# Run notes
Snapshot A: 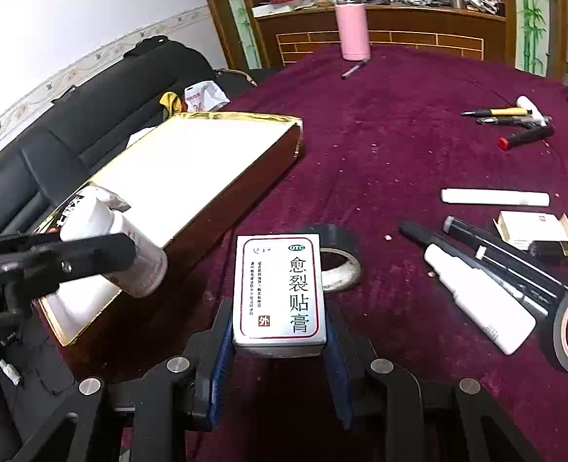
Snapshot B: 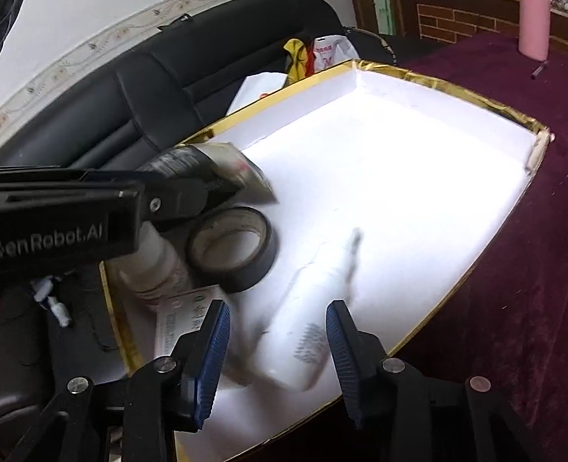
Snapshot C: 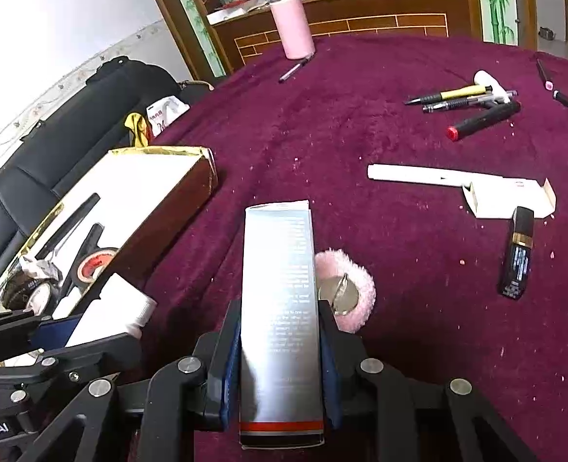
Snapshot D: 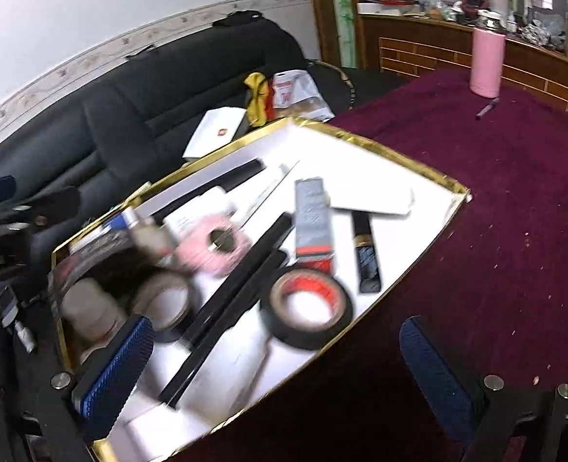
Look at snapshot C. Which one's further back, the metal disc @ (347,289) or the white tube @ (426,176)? The white tube
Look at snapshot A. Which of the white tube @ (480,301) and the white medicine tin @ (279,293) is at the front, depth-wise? The white medicine tin
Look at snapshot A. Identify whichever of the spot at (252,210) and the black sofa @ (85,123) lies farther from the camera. The black sofa @ (85,123)
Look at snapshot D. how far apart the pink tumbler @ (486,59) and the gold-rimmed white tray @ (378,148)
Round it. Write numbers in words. Forty centimetres
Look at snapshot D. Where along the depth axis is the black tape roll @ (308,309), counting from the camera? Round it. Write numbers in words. Twenty centimetres
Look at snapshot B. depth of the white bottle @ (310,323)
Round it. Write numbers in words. Fourteen centimetres
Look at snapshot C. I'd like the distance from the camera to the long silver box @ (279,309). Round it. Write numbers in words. Ten centimetres
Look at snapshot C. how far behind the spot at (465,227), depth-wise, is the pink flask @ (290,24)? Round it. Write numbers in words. Thirty-one centimetres
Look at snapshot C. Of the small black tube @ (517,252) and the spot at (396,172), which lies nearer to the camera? The small black tube @ (517,252)
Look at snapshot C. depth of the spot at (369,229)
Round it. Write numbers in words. Twenty-three centimetres
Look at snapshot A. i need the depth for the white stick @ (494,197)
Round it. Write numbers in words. Twenty-three centimetres
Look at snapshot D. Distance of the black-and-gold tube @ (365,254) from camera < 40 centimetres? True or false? True
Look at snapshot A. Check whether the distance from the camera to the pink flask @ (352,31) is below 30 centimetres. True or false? False
